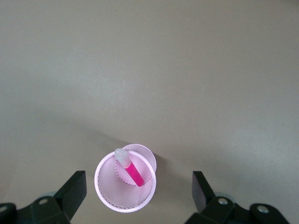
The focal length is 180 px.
Between the pink marker at [128, 168] and the pink cup at [125, 184], my fingertips are closest to the pink marker.
